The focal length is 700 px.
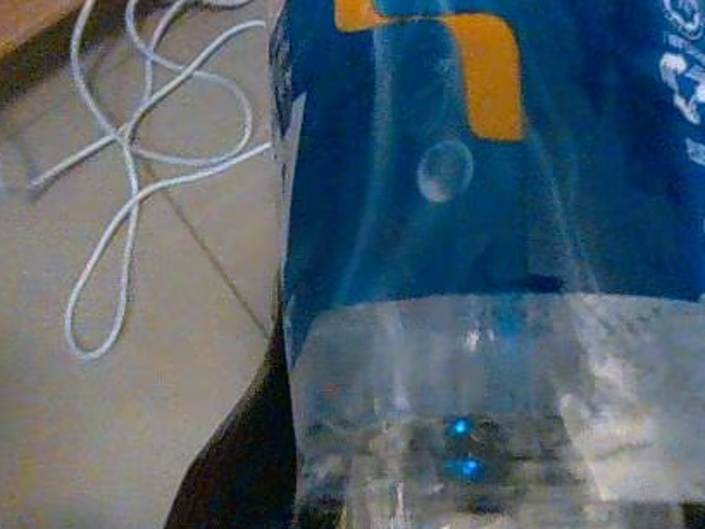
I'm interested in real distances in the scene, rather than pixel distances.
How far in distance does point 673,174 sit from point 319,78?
33mm

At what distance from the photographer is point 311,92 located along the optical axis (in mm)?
66

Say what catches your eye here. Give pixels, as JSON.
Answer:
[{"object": "plastic bottle", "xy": [507, 178]}]

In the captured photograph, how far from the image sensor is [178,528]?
6.5cm

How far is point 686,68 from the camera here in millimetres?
59

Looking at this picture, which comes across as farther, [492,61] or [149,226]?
[149,226]

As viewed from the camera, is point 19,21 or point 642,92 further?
point 19,21

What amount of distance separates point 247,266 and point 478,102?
68.3 centimetres

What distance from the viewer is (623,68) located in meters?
0.06

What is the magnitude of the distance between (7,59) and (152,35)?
175mm

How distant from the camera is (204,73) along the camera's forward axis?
31.44 inches

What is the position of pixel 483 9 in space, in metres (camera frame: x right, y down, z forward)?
(0.011, -0.022, 0.058)

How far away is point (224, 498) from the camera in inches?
2.56

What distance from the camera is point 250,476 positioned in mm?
66

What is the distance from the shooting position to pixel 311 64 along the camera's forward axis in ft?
0.22

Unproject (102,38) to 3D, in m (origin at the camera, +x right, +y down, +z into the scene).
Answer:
(-0.288, -0.263, 0.831)

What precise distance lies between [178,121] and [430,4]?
2.527 ft
